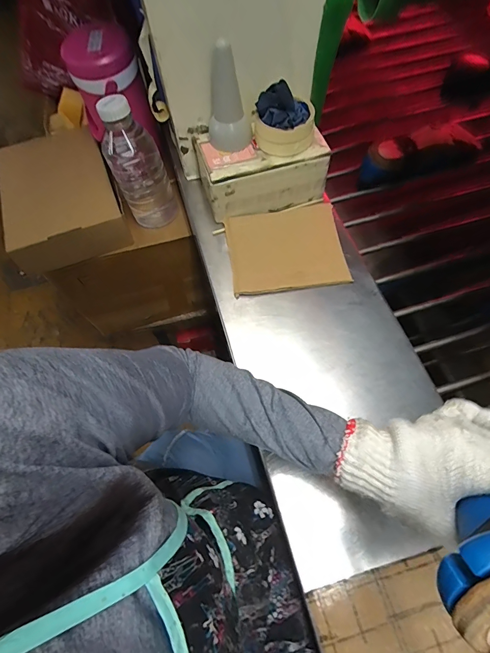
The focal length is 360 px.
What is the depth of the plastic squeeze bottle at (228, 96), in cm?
50.7
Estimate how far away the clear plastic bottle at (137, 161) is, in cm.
64.9
